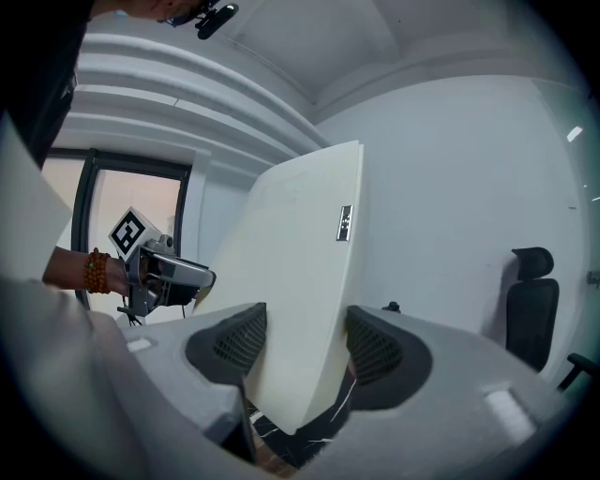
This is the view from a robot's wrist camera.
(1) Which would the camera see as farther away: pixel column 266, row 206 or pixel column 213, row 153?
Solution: pixel column 213, row 153
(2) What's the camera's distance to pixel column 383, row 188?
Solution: 38.5 inches
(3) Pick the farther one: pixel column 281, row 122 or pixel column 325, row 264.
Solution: pixel column 281, row 122
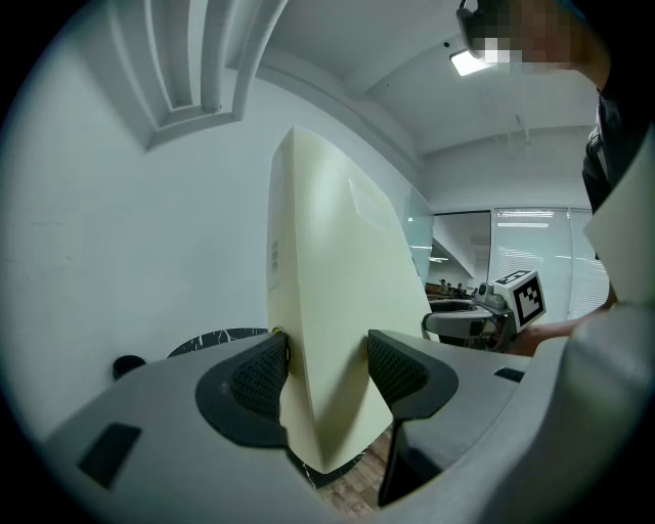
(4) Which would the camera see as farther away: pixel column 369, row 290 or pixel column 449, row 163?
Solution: pixel column 449, row 163
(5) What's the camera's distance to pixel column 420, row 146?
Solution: 93.4 inches
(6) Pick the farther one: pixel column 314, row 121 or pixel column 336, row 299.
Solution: pixel column 314, row 121
